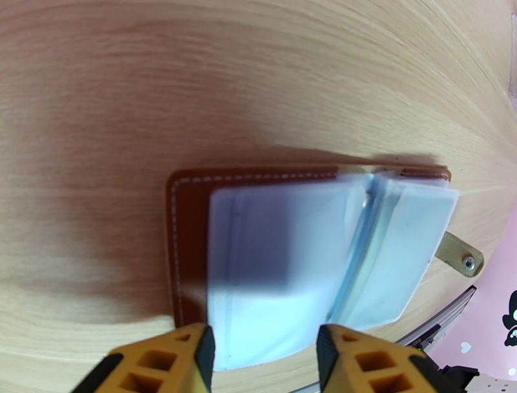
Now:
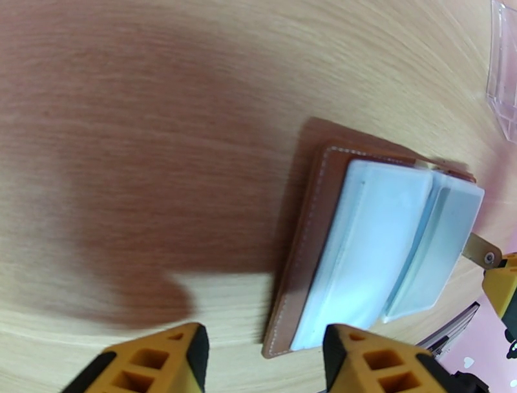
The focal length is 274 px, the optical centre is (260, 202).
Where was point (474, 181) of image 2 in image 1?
[448, 175]
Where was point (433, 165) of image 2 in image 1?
[376, 167]
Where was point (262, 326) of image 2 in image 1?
hidden
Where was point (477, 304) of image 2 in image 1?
[474, 288]
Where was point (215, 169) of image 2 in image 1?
[72, 215]
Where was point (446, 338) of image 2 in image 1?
[438, 326]
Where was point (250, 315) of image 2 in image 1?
hidden
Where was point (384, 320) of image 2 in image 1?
hidden
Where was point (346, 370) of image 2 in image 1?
on the gripper
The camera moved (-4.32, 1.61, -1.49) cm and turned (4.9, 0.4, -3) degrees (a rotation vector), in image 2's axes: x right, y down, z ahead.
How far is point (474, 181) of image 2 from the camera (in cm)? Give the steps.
Match in image 1: (448, 175)
Lens distortion: too large to triangulate
Depth by eye ≈ 15.0 cm
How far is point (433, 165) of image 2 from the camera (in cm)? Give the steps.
Match in image 1: (376, 167)
Lens distortion: too large to triangulate
Depth by eye ≈ 12.1 cm
